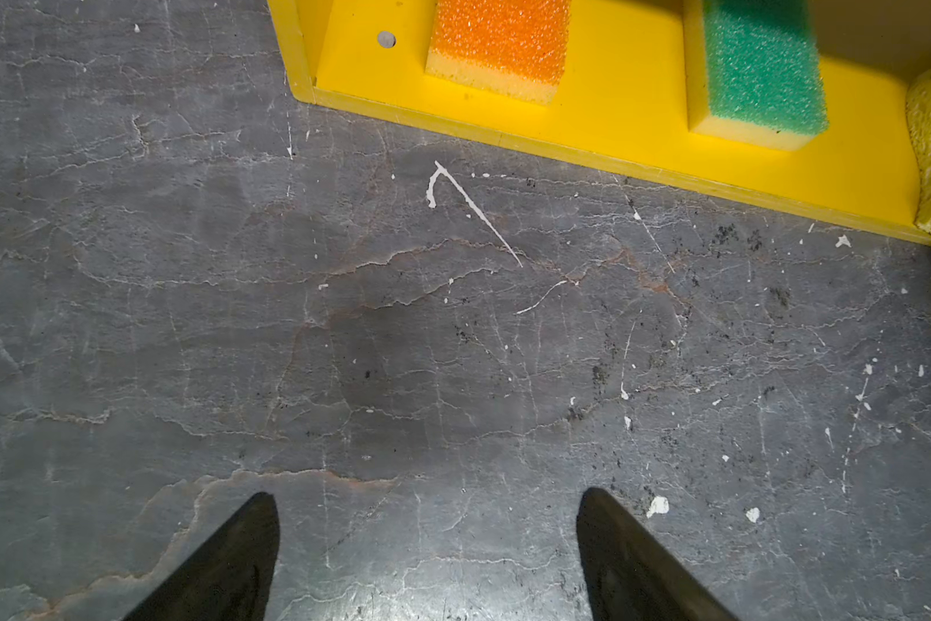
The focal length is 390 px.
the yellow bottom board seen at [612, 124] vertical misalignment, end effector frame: up by 7 cm
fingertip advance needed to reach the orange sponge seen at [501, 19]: 17 cm
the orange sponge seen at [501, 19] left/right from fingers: right by 4 cm
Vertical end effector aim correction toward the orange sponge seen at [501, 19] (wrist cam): up
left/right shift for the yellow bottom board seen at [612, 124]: right by 10 cm
